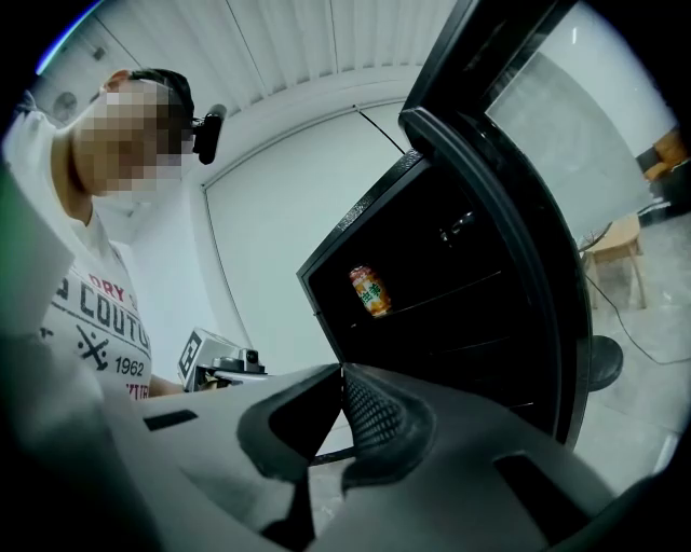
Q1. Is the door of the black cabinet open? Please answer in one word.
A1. Yes

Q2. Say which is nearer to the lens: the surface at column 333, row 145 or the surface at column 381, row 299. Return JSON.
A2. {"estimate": "surface at column 381, row 299"}

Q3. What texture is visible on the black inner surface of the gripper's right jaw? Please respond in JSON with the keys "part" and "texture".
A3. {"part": "inner surface of the right gripper jaw", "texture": "raised grid-like bumps"}

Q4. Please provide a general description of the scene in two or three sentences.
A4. The photograph shows an indoor room with pale walls, viewed through a wide-angle lens with the jaws of a gripper in the foreground. A person in a printed white shirt stands on the left, wearing a dark device on the head. On the right, a black cabinet with an open door holds a colourful container, and a wooden piece of furniture stands beyond it.

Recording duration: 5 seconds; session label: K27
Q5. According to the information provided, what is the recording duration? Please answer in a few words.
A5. 5 seconds

